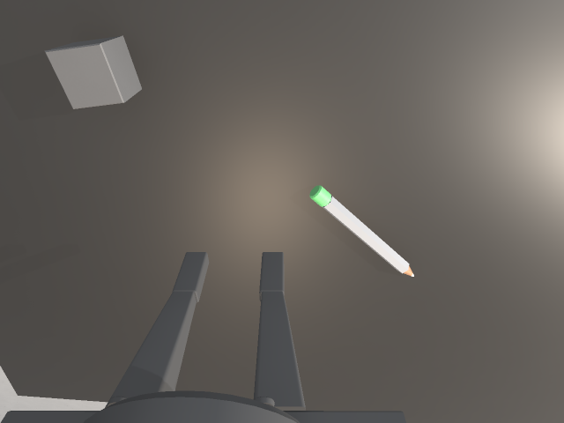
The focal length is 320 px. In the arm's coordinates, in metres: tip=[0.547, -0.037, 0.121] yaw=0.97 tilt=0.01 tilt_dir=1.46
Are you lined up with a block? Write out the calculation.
Block: pixel (95, 71)
Spot straight below the gripper: (248, 172)
Error right in the image ≈ -0.066 m
Error up in the image ≈ 0.068 m
Image right, in the arm's axes = (cos(yaw), sin(yaw)) = (cos(0.97), sin(0.97)) = (0.565, 0.825)
Image up, in the arm's axes = (-sin(yaw), cos(yaw)) = (-0.825, 0.565)
Move = error right × image right + error up × image up = -0.066 × (0.565, 0.825) + 0.068 × (-0.825, 0.565) = (-0.093, -0.016) m
Goal = tip + move = (0.547, -0.037) + (-0.093, -0.016) = (0.454, -0.053) m
Length of the move = √((-0.093)² + (-0.016)²) = 0.094 m
Lined up (within 0.02 m)? 0.094 ≥ 0.02, so no
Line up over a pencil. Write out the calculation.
Pencil: pixel (359, 229)
Spot straight below the gripper: (248, 172)
Error right in the image ≈ 0.077 m
Error up in the image ≈ -0.041 m
Image right, in the arm's axes = (cos(yaw), sin(yaw)) = (cos(0.97), sin(0.97)) = (0.565, 0.825)
Image up, in the arm's axes = (-sin(yaw), cos(yaw)) = (-0.825, 0.565)
Move = error right × image right + error up × image up = 0.077 × (0.565, 0.825) + (-0.041) × (-0.825, 0.565) = (0.077, 0.040) m
Goal = tip + move = (0.547, -0.037) + (0.077, 0.040) = (0.624, 0.003) m
Length of the move = √(0.077² + 0.040²) = 0.087 m
Lined up to begin with (within 0.02 m)? 0.087 ≥ 0.02, so no
